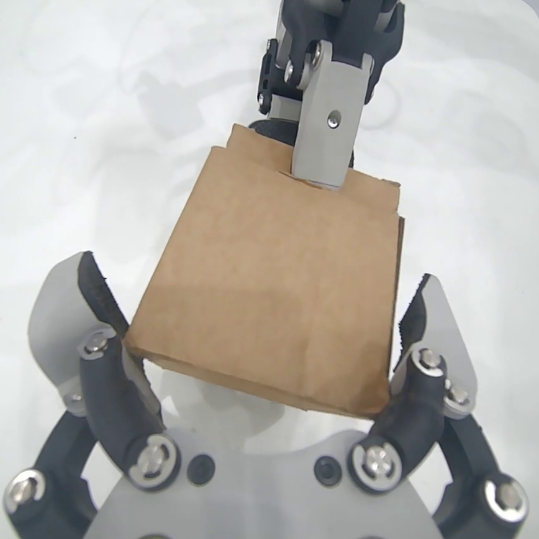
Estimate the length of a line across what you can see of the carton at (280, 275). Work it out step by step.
Real size ≈ 8.1 cm
Edges: (171, 235), (393, 317)
Size in the image = √((393 - 171)² + (317 - 235)²) = 237 px
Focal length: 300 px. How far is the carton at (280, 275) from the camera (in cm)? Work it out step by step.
Distance from the camera = focal length · real size / size in the image = 300 · 8.1 / 237 = 10.3 cm
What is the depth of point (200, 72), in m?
0.233
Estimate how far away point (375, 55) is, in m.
0.114
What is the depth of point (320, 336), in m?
0.095
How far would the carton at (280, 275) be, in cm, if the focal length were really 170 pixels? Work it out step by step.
Distance from the camera = focal length · real size / size in the image = 170 · 8.1 / 237 = 5.8 cm
